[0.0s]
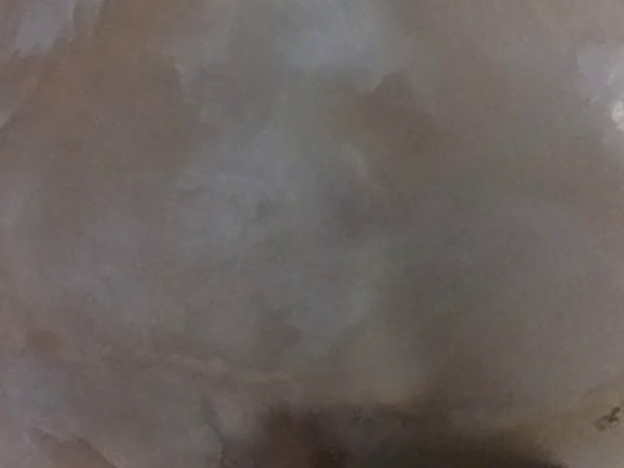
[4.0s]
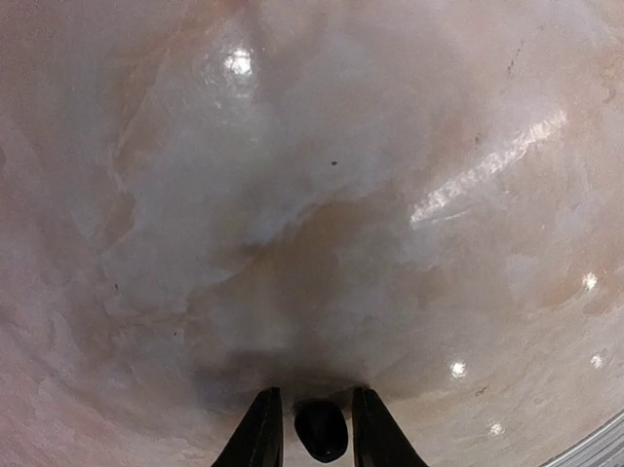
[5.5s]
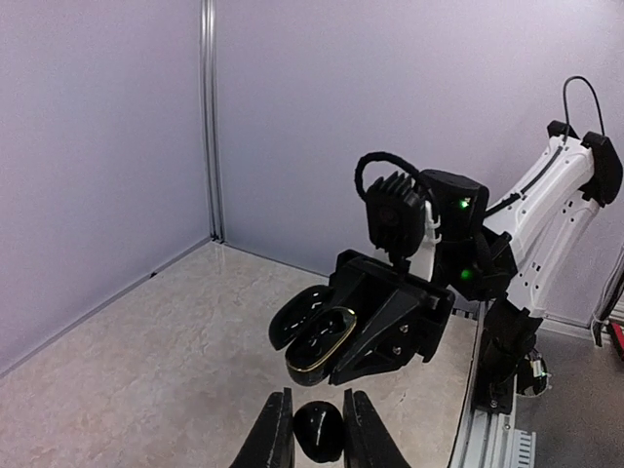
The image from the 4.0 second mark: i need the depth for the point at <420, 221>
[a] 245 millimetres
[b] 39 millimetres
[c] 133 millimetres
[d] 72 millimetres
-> d
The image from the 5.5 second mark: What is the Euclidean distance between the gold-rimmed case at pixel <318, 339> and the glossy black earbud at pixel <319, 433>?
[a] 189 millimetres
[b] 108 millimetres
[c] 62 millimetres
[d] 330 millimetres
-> b
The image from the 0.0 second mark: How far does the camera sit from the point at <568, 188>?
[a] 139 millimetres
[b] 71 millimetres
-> b
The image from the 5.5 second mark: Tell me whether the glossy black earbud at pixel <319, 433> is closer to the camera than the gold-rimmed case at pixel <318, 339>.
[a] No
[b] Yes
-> b
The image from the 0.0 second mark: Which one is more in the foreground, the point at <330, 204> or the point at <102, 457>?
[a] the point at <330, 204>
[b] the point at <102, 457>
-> a
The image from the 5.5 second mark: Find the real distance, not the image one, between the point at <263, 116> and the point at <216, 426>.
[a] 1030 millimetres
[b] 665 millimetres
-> b
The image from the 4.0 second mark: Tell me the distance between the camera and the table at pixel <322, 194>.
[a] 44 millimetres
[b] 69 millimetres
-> b
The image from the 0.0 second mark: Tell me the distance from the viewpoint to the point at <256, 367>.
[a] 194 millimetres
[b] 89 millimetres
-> b
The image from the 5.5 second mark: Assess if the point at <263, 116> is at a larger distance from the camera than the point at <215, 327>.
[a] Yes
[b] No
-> a
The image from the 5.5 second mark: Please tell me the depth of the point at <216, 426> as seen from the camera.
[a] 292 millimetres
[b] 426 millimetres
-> b
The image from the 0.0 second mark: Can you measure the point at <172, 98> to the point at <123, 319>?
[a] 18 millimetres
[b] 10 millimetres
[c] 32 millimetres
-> c
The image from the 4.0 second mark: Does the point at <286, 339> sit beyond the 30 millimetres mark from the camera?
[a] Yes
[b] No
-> a
